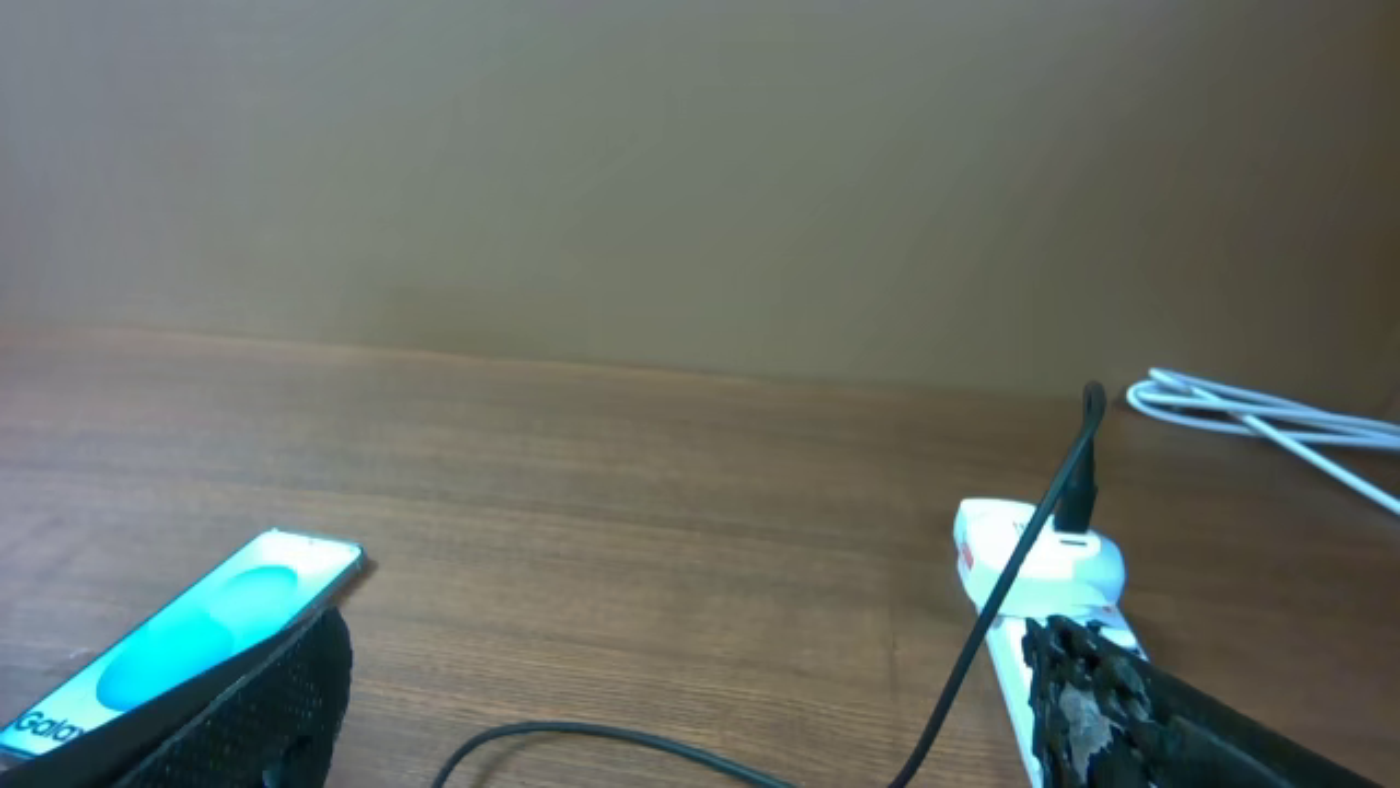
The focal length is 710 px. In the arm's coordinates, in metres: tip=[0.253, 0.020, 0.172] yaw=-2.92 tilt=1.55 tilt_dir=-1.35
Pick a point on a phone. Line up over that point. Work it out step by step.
Phone: at (285, 572)
Spot straight below the gripper: below the image
Offset right in the image ≈ -0.207 m
Offset up in the image ≈ 0.219 m
Image right, in the arm's axes = (cos(yaw), sin(yaw)) = (cos(-2.92), sin(-2.92)) = (-0.976, -0.220)
Image up, in the arm's axes = (-sin(yaw), cos(yaw)) = (0.220, -0.976)
Move = offset right · image right + offset up · image up = -0.207 · (-0.976, -0.220) + 0.219 · (0.220, -0.976) = (0.250, -0.168) m
Goal = tip + move = (0.253, 0.020) + (0.250, -0.168) = (0.503, -0.148) m
Distance to move = √(0.250² + (-0.168)²) = 0.301 m
Lined up before moving (within 0.02 m)? 0.301 ≥ 0.02, so no
